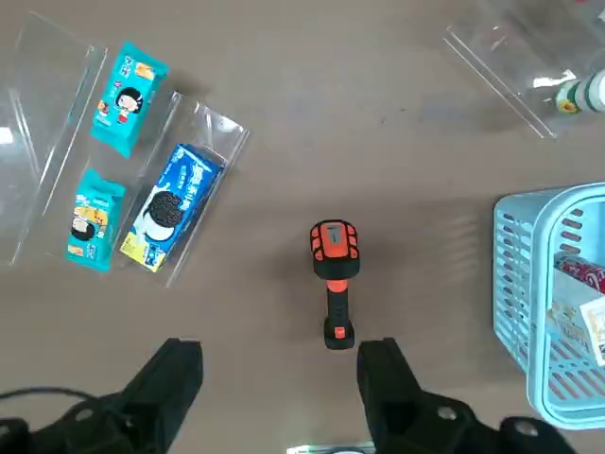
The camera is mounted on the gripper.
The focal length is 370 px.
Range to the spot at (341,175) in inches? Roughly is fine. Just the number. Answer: 23
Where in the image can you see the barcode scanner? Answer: (332,274)
